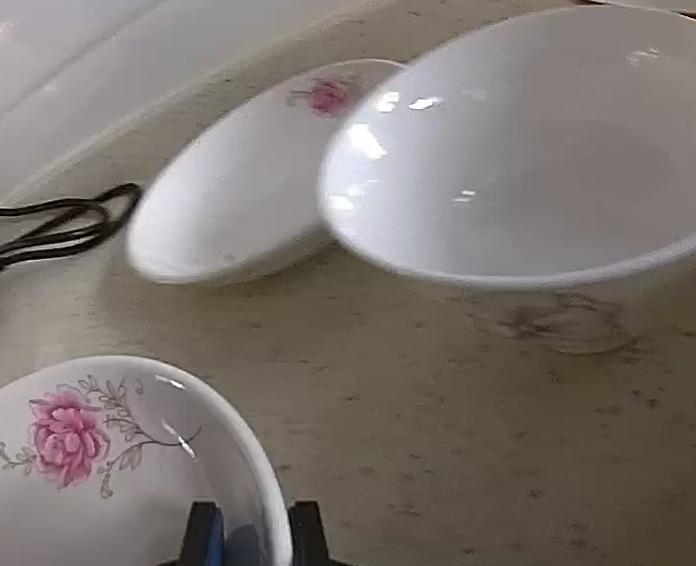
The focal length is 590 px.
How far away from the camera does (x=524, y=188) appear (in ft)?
0.546

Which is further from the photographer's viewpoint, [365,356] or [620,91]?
[365,356]

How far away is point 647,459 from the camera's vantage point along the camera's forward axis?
12.3 centimetres

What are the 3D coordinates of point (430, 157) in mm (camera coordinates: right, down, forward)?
(24, -37, 167)

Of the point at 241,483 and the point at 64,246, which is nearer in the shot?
the point at 241,483

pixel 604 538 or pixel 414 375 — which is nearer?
pixel 604 538

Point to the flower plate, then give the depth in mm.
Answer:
(75, 538), 143 mm

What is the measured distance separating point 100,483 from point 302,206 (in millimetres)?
156

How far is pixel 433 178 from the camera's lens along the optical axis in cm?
16.5

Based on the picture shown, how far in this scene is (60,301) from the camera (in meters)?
0.320

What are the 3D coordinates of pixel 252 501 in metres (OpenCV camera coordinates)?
(-0.019, 0.045, 0.115)

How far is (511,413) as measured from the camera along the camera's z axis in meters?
0.148

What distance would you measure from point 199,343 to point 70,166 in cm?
23.8

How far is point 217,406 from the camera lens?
134 mm

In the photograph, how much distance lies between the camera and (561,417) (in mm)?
141

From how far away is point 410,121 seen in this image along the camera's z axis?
6.65 inches

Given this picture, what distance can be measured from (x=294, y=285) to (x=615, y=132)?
13.3cm

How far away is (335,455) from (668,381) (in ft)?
0.317
